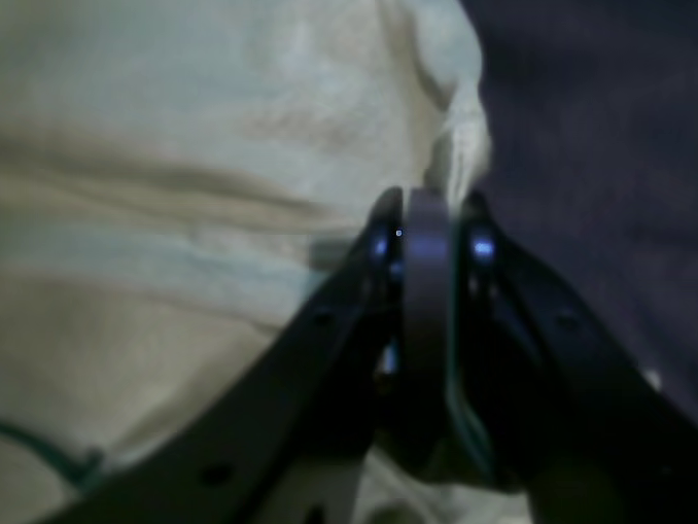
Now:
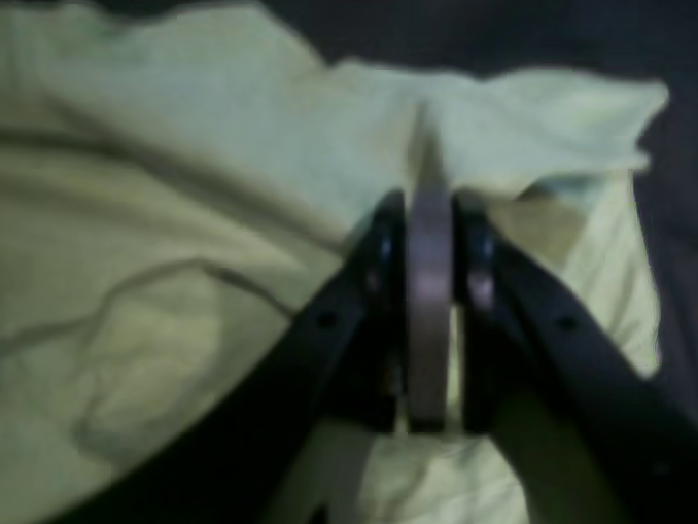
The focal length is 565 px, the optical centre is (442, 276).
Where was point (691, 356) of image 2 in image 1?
out of view
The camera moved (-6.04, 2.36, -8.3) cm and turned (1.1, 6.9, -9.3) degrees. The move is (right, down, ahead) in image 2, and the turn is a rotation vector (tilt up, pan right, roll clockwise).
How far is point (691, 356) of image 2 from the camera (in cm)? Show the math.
Same point in image 1: out of view, so can't triangulate
Depth by eye ≈ 28.0 cm
